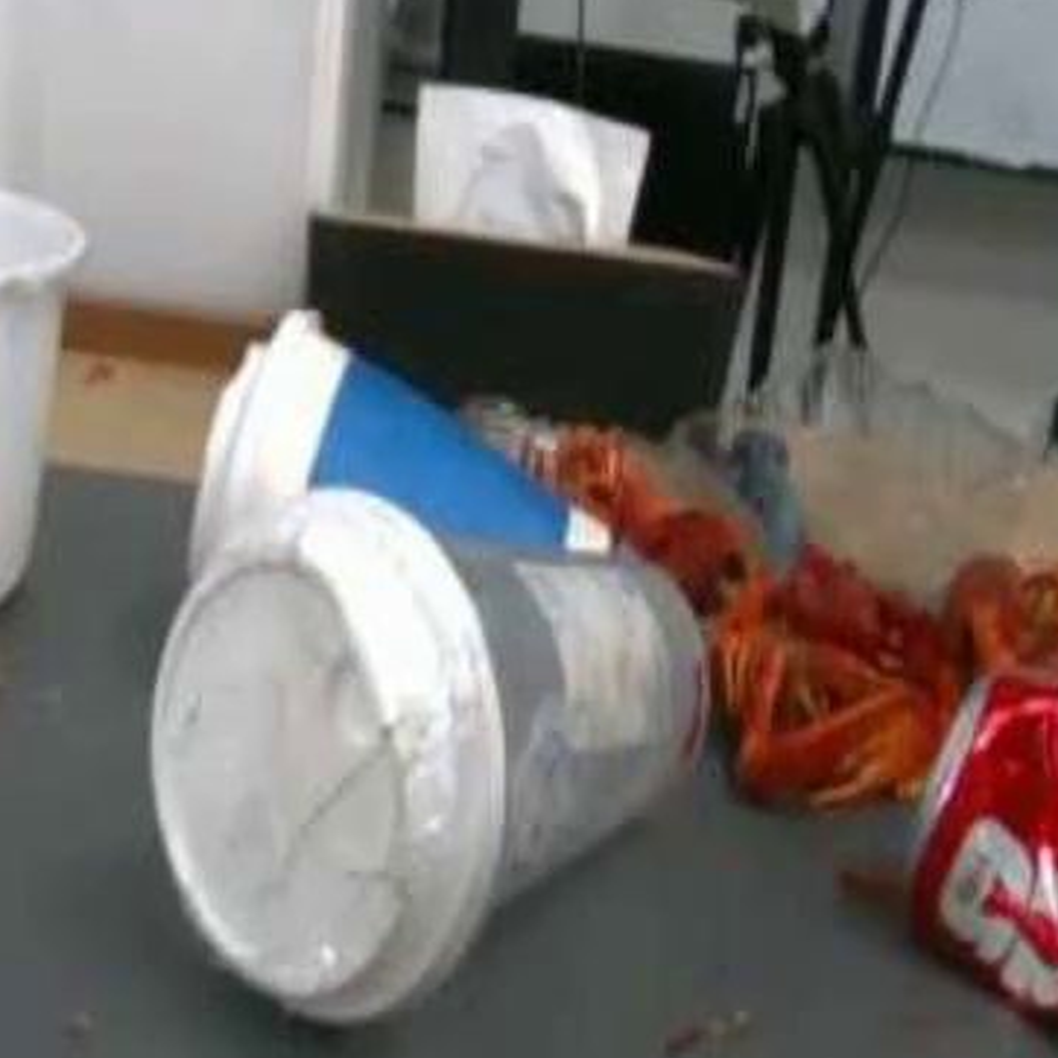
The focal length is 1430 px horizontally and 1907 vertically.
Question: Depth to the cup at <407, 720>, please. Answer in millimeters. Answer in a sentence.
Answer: The cup at <407, 720> is at a depth of 285 mm.

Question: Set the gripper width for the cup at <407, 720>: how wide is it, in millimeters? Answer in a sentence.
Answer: The width across the cup at <407, 720> works out to 118 mm.

